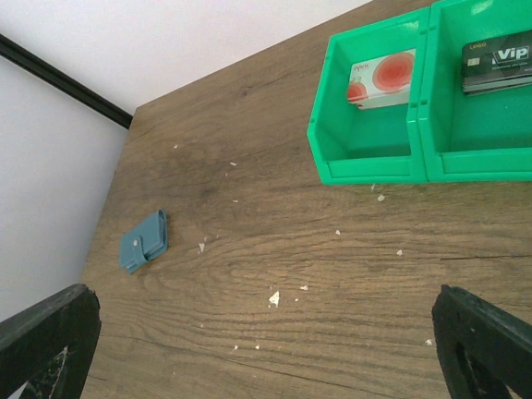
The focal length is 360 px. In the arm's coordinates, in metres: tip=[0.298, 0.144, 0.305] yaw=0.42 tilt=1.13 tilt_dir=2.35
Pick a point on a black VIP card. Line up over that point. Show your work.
Black VIP card: pixel (512, 57)
Spot straight below the gripper: (479, 376)
Error right in the picture: about 0.114 m
Error up in the picture: about 0.274 m
Picture right, in the arm's axes = (cos(yaw), sin(yaw)) = (cos(0.42), sin(0.42)) = (0.913, 0.408)
Picture up, in the arm's axes = (-sin(yaw), cos(yaw)) = (-0.408, 0.913)
Move = error right * picture right + error up * picture up = 0.114 * (0.913, 0.408) + 0.274 * (-0.408, 0.913) = (-0.008, 0.297) m
New position = tip + move = (0.298, 0.144) + (-0.008, 0.297) = (0.290, 0.441) m
Distance to move = sqrt((-0.008)^2 + 0.297^2) = 0.297 m
Lined up before moving (within 0.02 m)? 0.297 >= 0.02, so no
